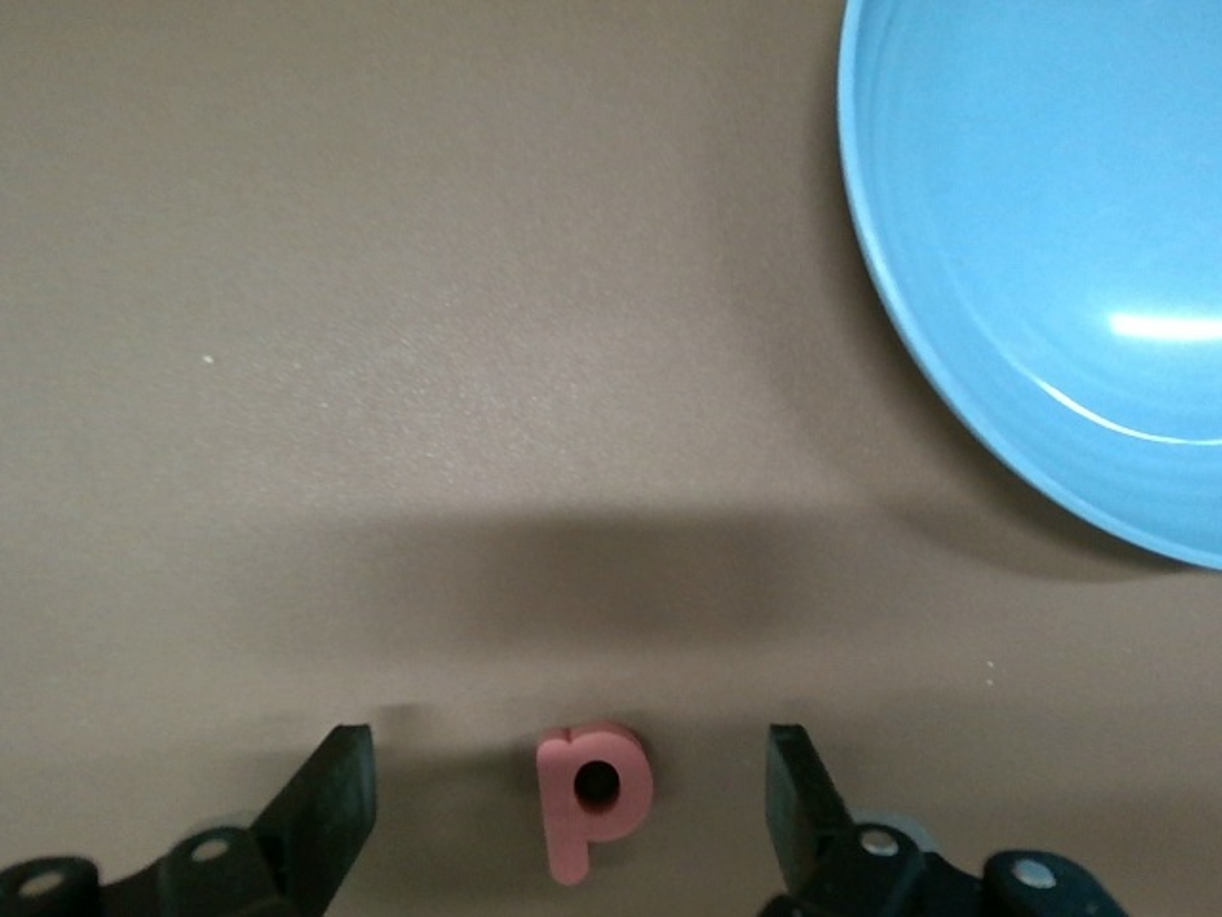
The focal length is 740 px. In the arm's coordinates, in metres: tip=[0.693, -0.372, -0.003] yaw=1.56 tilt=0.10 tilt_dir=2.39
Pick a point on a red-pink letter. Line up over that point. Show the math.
Red-pink letter: pixel (590, 795)
Spot straight below the gripper: (570, 746)
Gap right in the picture ≈ 0.004 m
Gap up in the picture ≈ -0.012 m
Picture right, in the arm's axes = (cos(yaw), sin(yaw)) = (cos(1.56), sin(1.56)) = (0.011, 1.000)
Picture up, in the arm's axes = (-sin(yaw), cos(yaw)) = (-1.000, 0.011)
Move = gap right × picture right + gap up × picture up = 0.004 × (0.011, 1.000) + (-0.012) × (-1.000, 0.011) = (0.012, 0.004) m
Target = tip + move = (0.693, -0.372) + (0.012, 0.004) = (0.705, -0.368) m
Length of the move = √(0.012² + 0.004²) = 0.013 m
Lined up before the move (within 0.02 m)? 0.013 < 0.02, so yes
